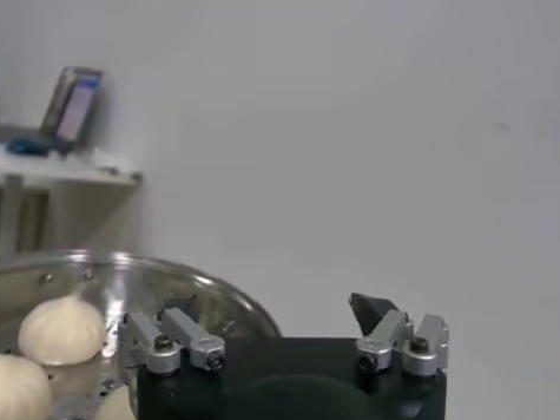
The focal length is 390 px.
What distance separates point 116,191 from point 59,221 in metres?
0.501

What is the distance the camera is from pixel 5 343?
1.177 ft

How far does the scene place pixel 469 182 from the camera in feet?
1.527

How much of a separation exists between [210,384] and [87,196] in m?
1.292

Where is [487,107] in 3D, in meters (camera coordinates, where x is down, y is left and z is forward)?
(-0.118, -0.239, 0.455)

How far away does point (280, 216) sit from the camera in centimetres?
66.8

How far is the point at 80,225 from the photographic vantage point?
1.290 m

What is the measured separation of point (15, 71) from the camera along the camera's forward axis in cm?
156.0

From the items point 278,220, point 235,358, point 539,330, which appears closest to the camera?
point 235,358

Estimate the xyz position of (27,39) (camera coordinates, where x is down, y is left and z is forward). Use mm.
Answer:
(-687, 1019, 1492)

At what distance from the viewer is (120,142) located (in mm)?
1099

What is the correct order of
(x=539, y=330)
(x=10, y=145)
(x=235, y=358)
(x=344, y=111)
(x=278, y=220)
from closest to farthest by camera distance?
(x=235, y=358)
(x=539, y=330)
(x=344, y=111)
(x=278, y=220)
(x=10, y=145)

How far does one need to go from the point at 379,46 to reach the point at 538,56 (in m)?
0.198

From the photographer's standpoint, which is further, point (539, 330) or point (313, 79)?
point (313, 79)

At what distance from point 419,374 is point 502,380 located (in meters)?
0.368

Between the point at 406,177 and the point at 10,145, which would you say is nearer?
the point at 406,177

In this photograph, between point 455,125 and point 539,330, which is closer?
point 539,330

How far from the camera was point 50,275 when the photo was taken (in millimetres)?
407

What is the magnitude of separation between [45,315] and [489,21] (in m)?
0.574

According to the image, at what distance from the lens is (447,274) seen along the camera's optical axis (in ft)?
1.568

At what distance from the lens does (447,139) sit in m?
0.484

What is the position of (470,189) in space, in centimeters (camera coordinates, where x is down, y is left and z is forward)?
(-2.4, -22.4, 46.4)

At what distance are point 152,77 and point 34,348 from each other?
813 millimetres
